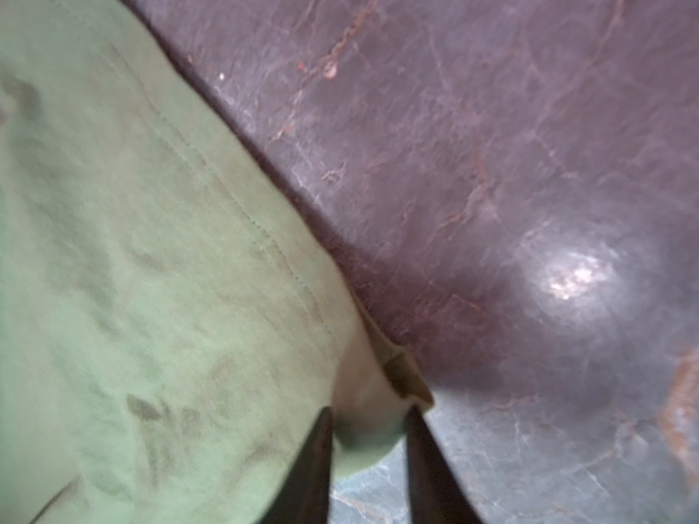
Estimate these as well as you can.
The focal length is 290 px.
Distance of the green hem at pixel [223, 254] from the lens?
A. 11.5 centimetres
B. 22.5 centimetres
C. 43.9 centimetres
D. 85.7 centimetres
A. 11.5 centimetres
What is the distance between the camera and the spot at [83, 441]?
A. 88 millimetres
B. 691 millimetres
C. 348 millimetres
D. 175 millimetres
D. 175 millimetres
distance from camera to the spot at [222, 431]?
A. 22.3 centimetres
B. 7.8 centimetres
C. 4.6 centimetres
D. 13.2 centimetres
D. 13.2 centimetres
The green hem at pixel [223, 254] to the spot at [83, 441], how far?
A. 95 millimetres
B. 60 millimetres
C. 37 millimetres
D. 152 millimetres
D. 152 millimetres
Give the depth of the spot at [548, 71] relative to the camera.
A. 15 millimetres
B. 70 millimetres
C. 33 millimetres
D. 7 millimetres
B. 70 millimetres
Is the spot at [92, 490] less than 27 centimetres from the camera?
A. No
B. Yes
B. Yes
